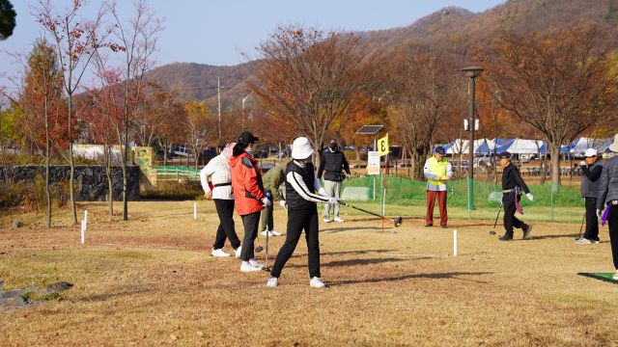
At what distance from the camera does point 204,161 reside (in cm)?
5597

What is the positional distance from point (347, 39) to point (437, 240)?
12.8m

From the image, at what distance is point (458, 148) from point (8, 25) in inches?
1053

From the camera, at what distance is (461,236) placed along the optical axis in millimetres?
11102

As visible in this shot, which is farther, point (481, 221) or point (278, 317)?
point (481, 221)

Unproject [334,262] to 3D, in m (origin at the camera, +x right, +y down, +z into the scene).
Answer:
(0.39, 1.36, 7.85)

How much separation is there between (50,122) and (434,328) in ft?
45.7

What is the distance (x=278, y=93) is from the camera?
21.1 metres

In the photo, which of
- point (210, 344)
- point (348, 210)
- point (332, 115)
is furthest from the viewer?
point (332, 115)

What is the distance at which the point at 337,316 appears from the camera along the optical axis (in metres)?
4.67

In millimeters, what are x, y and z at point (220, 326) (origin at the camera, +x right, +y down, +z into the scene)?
(-744, 1288, 4348)

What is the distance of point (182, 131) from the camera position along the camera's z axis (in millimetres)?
46188

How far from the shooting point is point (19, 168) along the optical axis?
16672 mm

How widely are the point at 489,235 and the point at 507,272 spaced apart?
13.4ft

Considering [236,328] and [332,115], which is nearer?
[236,328]

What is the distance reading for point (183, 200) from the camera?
65.7 feet

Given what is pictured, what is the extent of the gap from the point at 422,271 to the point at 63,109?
14.4 meters

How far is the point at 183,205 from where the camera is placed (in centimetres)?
1739

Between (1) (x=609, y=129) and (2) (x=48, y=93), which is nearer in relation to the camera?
(2) (x=48, y=93)

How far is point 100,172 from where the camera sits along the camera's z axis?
725 inches

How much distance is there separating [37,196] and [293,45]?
1076cm

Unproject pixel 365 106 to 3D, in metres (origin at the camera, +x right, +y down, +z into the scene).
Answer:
(3.31, -3.93, 30.27)

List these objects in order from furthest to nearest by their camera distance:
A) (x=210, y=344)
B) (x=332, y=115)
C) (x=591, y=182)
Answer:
(x=332, y=115) → (x=591, y=182) → (x=210, y=344)
